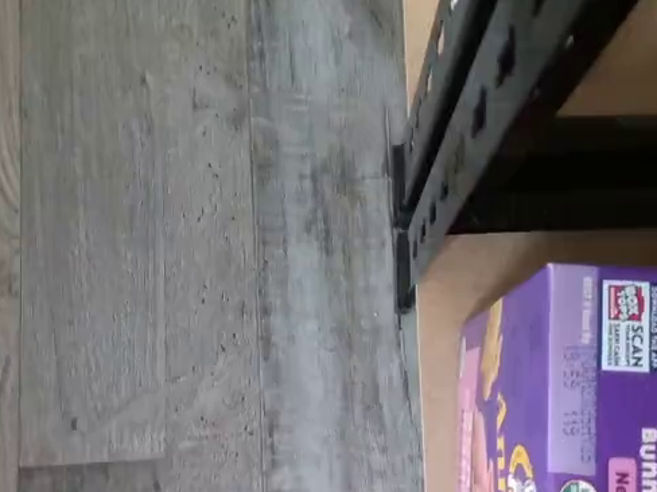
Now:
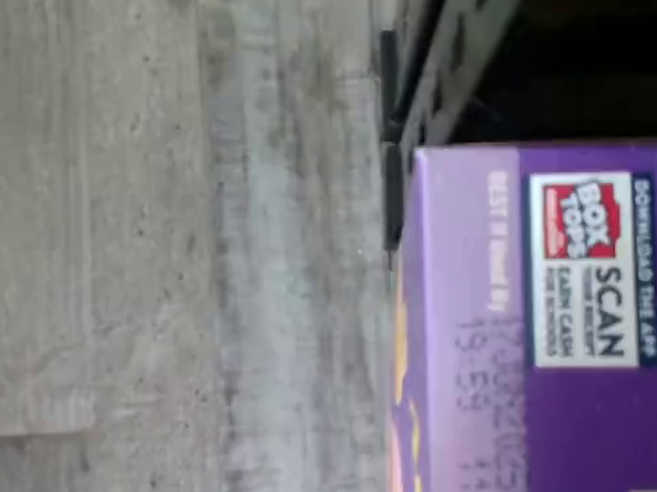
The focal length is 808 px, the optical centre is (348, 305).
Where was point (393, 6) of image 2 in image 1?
[401, 124]
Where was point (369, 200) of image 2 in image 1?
[383, 275]
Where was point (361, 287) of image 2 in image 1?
[377, 343]
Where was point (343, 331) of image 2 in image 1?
[363, 379]
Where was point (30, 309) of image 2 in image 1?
[115, 362]
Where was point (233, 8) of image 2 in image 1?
[277, 126]
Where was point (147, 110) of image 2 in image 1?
[209, 206]
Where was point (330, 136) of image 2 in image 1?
[352, 224]
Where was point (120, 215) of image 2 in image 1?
[187, 287]
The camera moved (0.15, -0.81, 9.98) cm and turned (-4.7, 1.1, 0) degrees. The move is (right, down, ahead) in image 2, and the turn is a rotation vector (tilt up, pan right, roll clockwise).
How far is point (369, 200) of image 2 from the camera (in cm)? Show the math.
Match in image 1: (383, 275)
Lens distortion: small
With the camera's turn undone = (383, 275) rotated by (4.7, -1.1, 0) degrees = (368, 208)
Parallax in y = 208 − 200 = 8 px, too small to triangulate
Depth by eye ≈ 40.1 cm
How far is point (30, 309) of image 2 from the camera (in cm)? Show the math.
Match in image 1: (115, 362)
Lens distortion: small
With the camera's turn undone = (115, 362) rotated by (4.7, -1.1, 0) degrees = (99, 296)
Parallax in x = 99 − 30 = 69 px
Pixels from centre = 99 − 348 = -249 px
Depth = (focal length × move right − pixels from centre × move ahead) / parallax = (808 × 0.15 − (-249) × 9.98) / 69 = (121.2 − (-2485.02)) / 69 = 2606.22 / 69 = 37.8 cm
